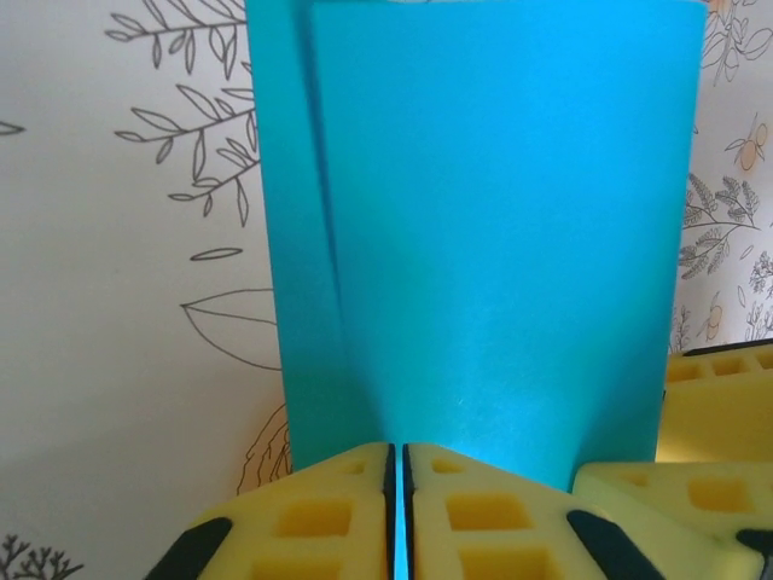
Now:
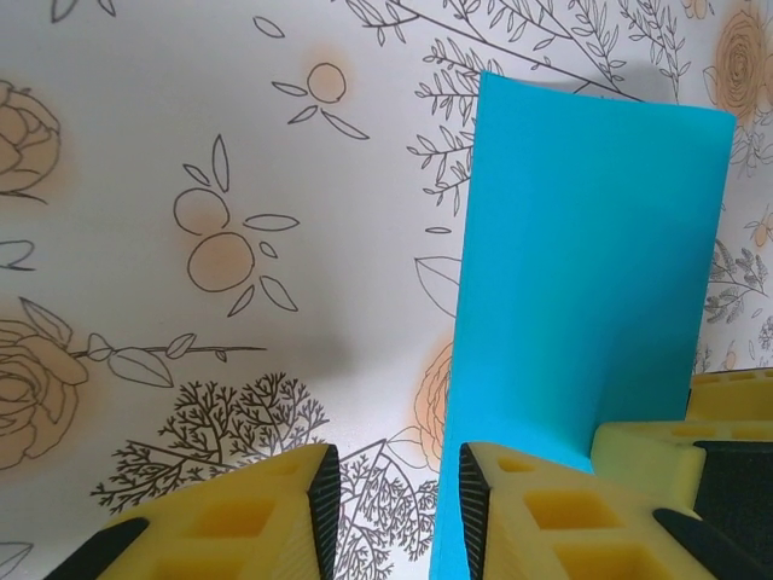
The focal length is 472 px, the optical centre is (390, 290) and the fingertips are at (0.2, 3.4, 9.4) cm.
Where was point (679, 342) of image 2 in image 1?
[648, 336]
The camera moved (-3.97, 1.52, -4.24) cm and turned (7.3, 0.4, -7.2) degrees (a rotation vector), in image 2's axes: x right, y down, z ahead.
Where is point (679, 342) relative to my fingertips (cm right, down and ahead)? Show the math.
Same point in image 1: (648, 336)
Lens distortion: small
Without the rotation = (648, 336) rotated by (-7.3, -0.4, 7.2) degrees = (638, 430)
Shift in y = 430 - 342 = 88 px
Pixels from centre = 430 - 290 = 140 px
Depth = (focal length * move down - pixels from centre * move ahead) / shift = (472 * 1.52 - 140 * (-4.24)) / 88 = (717.44 - (-593.6)) / 88 = 1311.04 / 88 = 14.9 cm
Right of the camera = (x - centre x) * depth / focal length = (679 - 390) * 14.9 / 472 = 9.1 cm
Down from the camera = (y - centre y) * depth / focal length = (342 - 290) * 14.9 / 472 = 1.6 cm
From the fingertips = (right, down, depth) - fingertips = (9.1, 1.6, 14.9) - (0.2, 3.4, 9.4) = (8.9, -1.8, 5.5) cm
Between the fingers? no
